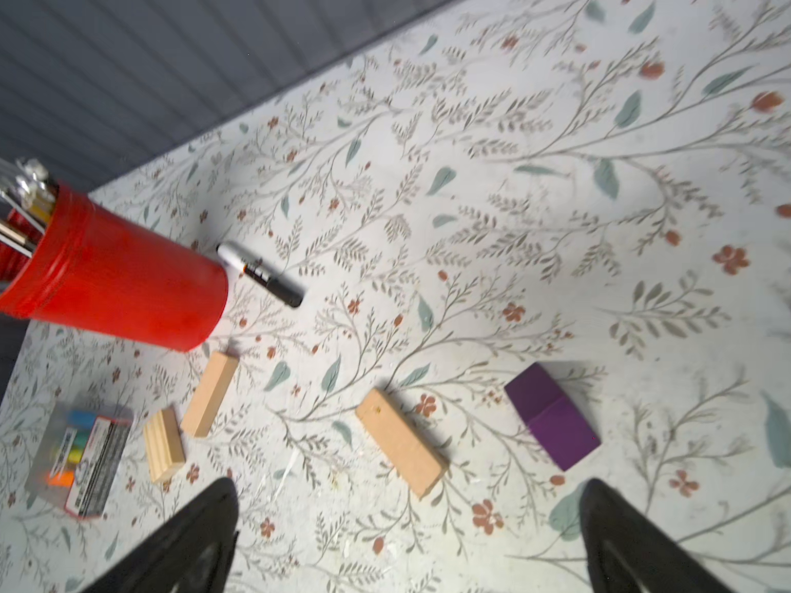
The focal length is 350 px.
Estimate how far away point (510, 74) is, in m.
0.315
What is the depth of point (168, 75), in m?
0.479
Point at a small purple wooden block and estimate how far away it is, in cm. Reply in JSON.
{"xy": [552, 424], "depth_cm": 19.8}
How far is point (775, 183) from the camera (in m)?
0.207
